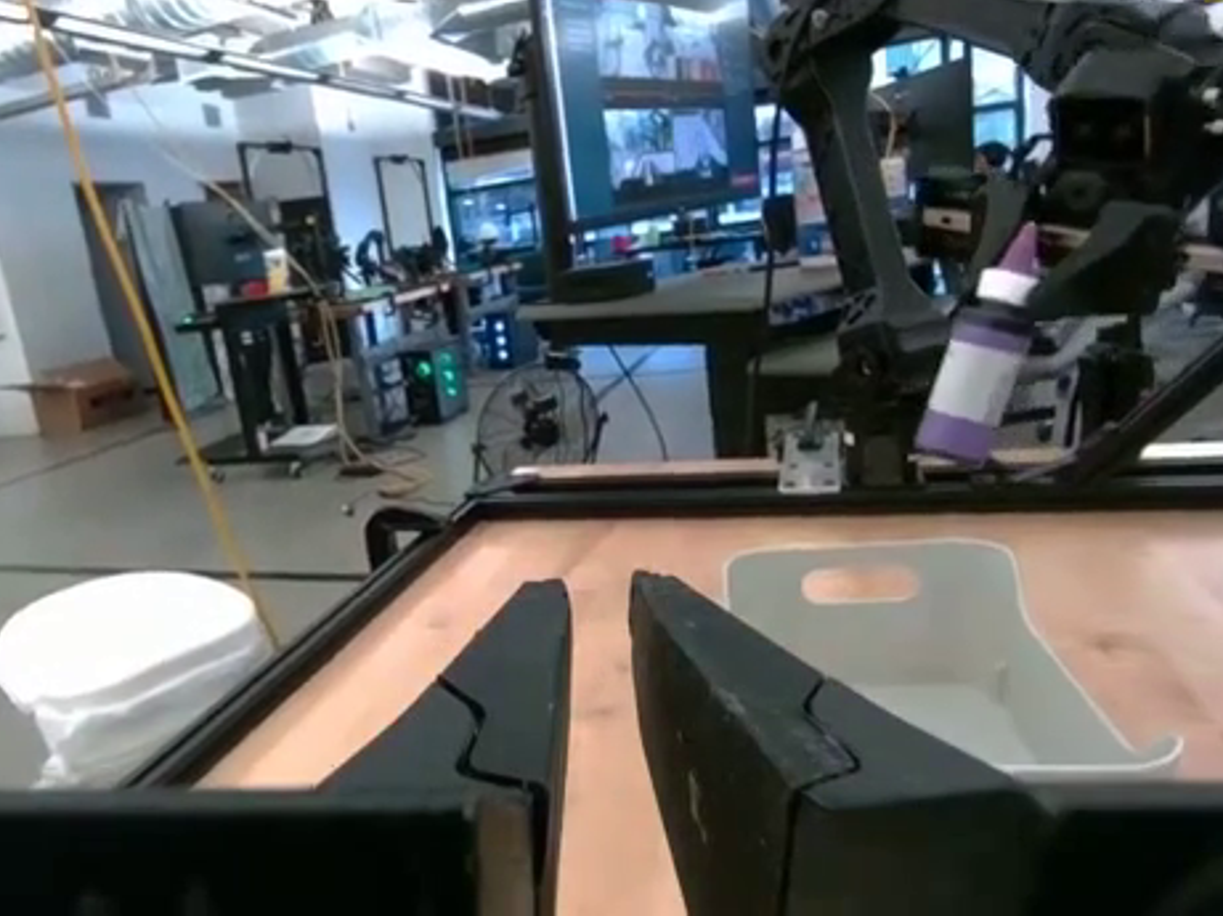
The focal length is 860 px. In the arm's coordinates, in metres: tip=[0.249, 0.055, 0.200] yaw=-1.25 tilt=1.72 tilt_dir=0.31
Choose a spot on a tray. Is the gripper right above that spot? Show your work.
Tray: pixel (929, 635)
Spot straight below the gripper: below the picture
Error right in the picture ≈ 0.187 m
Error up in the picture ≈ 0.317 m
Picture right, in the arm's axes = (cos(yaw), sin(yaw)) = (cos(-1.25), sin(-1.25)) = (0.315, -0.949)
Picture up, in the arm's axes = (-sin(yaw), cos(yaw)) = (0.949, 0.315)
Move = error right × picture right + error up × picture up = 0.187 × (0.315, -0.949) + 0.317 × (0.949, 0.315) = (0.360, -0.078) m
Goal = tip + move = (0.249, 0.055) + (0.360, -0.078) = (0.609, -0.023) m
Distance to move = √(0.360² + (-0.078)²) = 0.368 m
Lined up (within 0.02 m)? 0.368 ≥ 0.02, so no
